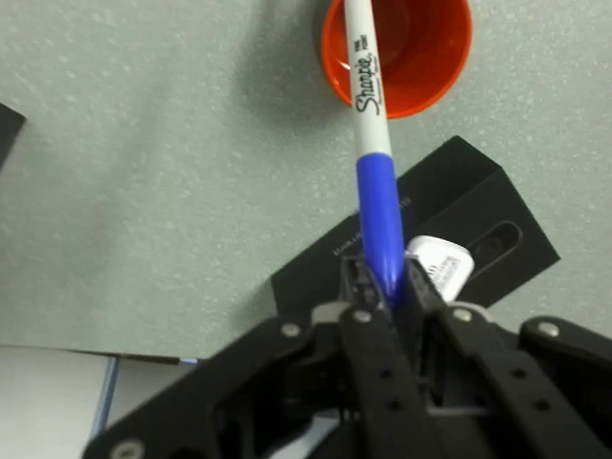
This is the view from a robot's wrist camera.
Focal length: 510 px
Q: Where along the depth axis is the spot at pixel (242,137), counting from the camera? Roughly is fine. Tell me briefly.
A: The distance between the lens and the spot at pixel (242,137) is 40 cm.
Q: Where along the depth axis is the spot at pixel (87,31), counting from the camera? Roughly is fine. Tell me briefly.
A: The distance between the lens and the spot at pixel (87,31) is 35 cm.
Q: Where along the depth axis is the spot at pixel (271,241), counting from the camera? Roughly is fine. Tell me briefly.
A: The distance between the lens and the spot at pixel (271,241) is 45 cm.
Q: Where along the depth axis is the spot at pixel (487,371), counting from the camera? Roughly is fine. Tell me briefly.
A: The distance between the lens and the spot at pixel (487,371) is 10 cm.
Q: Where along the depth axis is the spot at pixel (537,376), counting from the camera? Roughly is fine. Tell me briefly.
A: The distance between the lens and the spot at pixel (537,376) is 10 cm.
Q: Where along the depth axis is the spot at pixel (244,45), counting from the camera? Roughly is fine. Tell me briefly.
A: The distance between the lens and the spot at pixel (244,45) is 37 cm.
